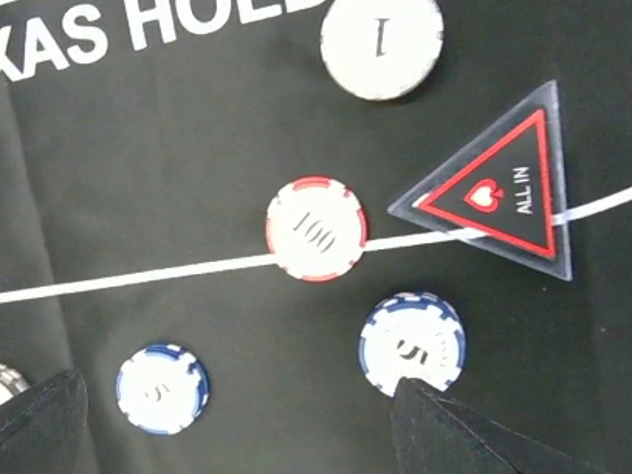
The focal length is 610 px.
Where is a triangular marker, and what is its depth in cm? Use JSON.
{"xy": [499, 188], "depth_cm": 22.2}
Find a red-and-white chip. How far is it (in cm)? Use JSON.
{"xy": [318, 225], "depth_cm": 24.3}
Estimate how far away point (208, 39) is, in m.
0.240
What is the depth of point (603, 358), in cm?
23.6
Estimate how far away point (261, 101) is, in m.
0.242
